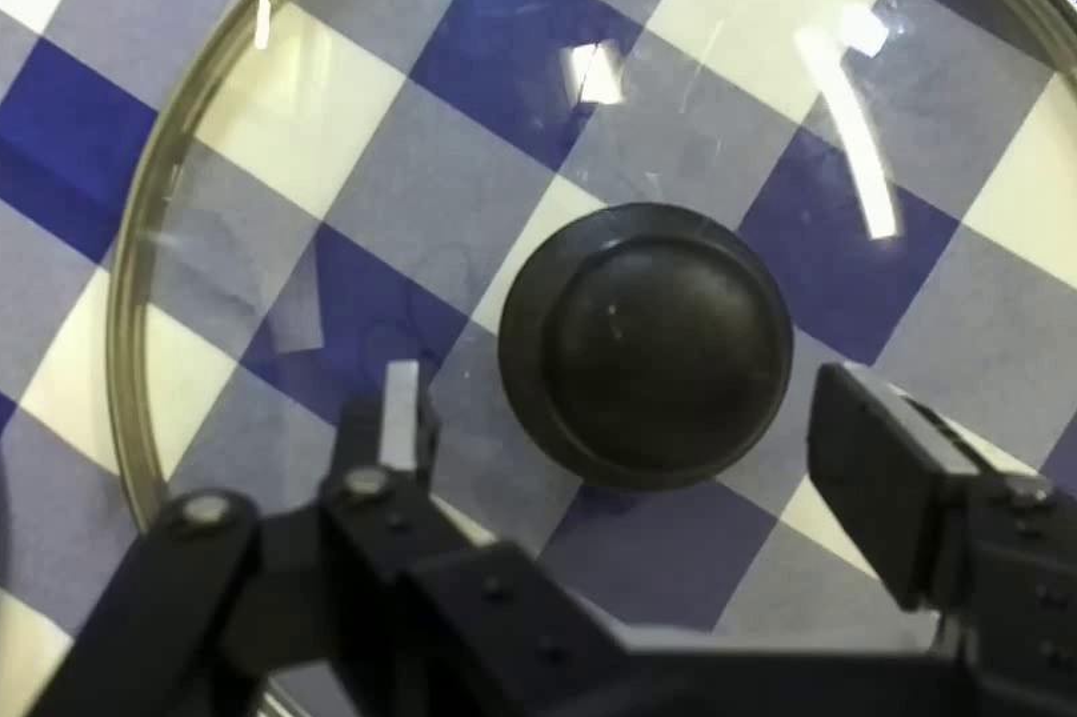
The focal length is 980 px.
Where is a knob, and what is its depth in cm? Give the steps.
Pixel: (647, 347)
Edges: (547, 238), (742, 457)
Apparent size = sqrt((742 - 547)**2 + (457 - 238)**2) = 293 px
Real size ~ 5.6 cm
Distance from the camera = focal length * real size / apparent size = 980 * 5.6 / 293 = 18.7 cm
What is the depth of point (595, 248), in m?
0.190
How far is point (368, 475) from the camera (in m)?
0.122
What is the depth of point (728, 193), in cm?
23.4
